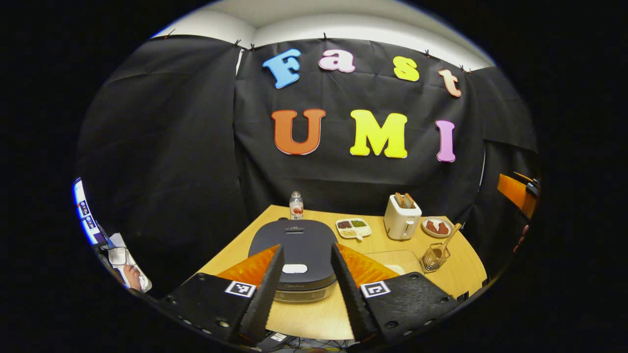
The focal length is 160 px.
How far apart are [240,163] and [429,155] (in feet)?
3.825

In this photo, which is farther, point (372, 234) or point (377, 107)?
point (377, 107)

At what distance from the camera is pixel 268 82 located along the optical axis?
0.793m

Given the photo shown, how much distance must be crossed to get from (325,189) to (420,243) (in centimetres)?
59.8

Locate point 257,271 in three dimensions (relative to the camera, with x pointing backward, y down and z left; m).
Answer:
(-0.089, 0.077, 0.040)

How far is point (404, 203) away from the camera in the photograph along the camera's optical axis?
1.839ft

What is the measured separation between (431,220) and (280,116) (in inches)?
41.62

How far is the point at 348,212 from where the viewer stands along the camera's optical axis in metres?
0.877

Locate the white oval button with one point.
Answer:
(295, 268)

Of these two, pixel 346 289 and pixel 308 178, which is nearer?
pixel 346 289

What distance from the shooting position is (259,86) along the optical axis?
80.3 cm

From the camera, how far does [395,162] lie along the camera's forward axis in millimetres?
781

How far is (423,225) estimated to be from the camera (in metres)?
0.578

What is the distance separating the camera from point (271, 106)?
84.0cm

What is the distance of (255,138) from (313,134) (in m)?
0.352

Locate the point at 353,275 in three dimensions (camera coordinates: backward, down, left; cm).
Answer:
(-8.3, 7.4, -2.7)

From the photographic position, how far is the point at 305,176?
0.887m

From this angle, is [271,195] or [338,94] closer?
[338,94]
